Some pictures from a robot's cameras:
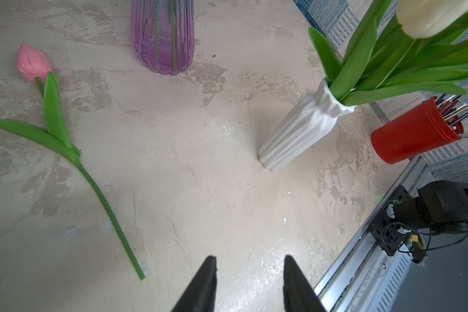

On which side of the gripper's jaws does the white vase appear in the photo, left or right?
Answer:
right
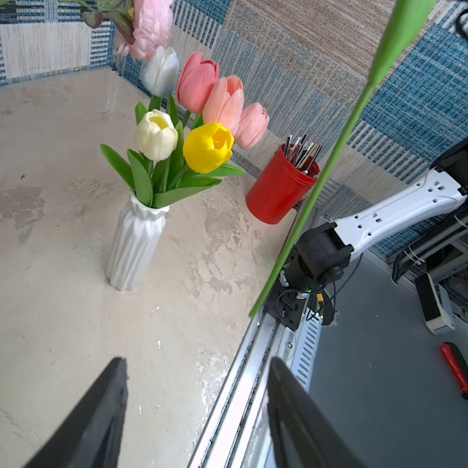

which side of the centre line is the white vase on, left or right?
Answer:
left
